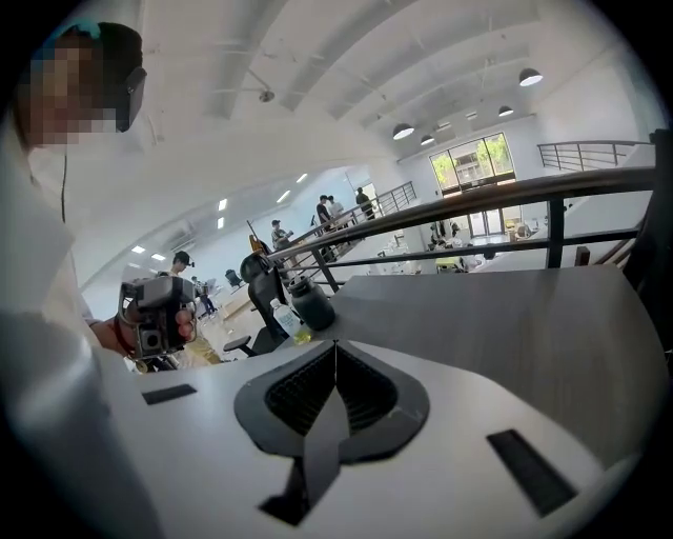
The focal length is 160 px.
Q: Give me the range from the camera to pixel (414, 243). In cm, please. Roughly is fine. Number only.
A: 552
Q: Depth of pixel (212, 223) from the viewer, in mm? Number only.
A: 4634
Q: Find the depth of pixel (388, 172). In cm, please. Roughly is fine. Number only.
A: 450
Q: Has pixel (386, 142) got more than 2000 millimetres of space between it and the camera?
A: yes
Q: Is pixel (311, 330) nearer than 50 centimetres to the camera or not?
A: no
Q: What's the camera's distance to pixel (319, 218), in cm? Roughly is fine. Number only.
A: 367
